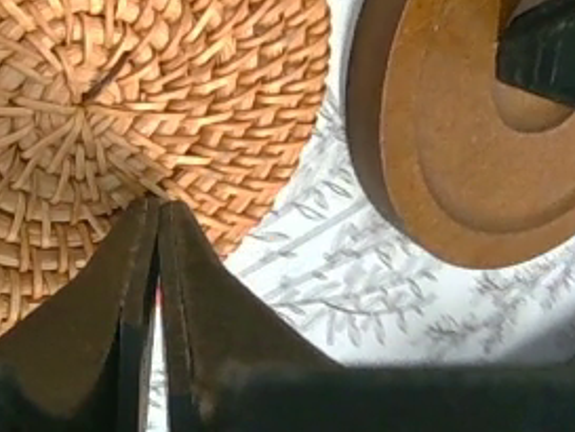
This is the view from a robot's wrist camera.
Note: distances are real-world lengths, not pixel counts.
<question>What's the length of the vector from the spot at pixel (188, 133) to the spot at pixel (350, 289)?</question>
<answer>~7.3 cm</answer>
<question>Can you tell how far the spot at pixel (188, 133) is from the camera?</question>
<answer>~14.5 cm</answer>
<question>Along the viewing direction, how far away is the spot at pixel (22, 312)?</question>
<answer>~14.2 cm</answer>
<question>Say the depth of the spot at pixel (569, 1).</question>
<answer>~16.5 cm</answer>
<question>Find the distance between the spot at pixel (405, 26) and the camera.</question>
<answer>~16.0 cm</answer>
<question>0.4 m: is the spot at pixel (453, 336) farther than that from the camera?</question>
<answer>no</answer>
